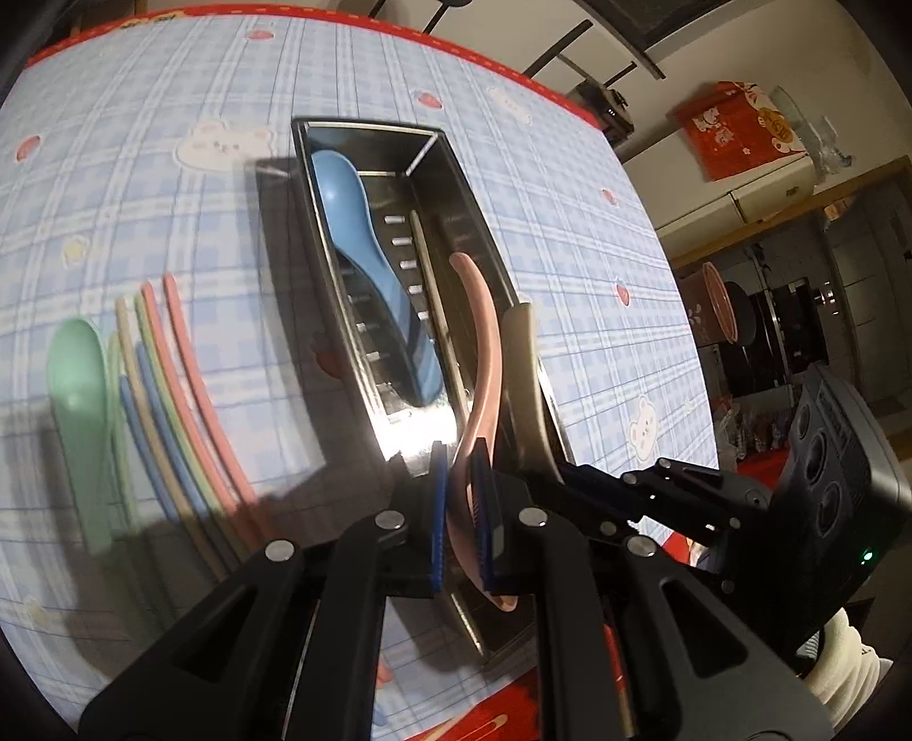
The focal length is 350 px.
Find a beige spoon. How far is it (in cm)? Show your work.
Location: (526, 388)
Edges: (512, 307), (539, 473)
Size in the image = √((539 − 512)² + (473 − 307)²) = 168 px
Physical size ≈ 7.7 cm
Distance from the camera = focal length × physical size ÷ size in the image = 350 × 7.7 ÷ 168 = 16.0 cm
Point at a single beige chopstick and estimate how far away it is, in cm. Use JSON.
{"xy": [435, 297], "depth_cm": 19.8}
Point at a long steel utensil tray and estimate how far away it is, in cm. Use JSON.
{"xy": [481, 229], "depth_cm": 18.0}
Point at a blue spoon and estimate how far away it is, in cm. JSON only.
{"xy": [365, 256], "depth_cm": 16.5}
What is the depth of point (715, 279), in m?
0.870
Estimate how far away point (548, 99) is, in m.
0.408
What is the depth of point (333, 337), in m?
0.158
